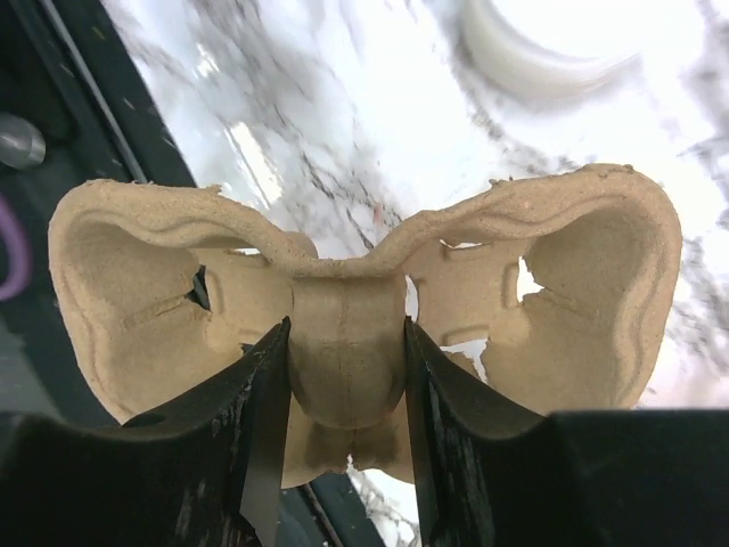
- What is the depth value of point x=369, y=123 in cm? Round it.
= 26
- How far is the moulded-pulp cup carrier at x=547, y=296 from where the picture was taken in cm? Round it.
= 18
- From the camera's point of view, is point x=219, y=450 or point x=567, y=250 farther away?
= point x=567, y=250
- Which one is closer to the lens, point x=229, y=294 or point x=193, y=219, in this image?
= point x=193, y=219
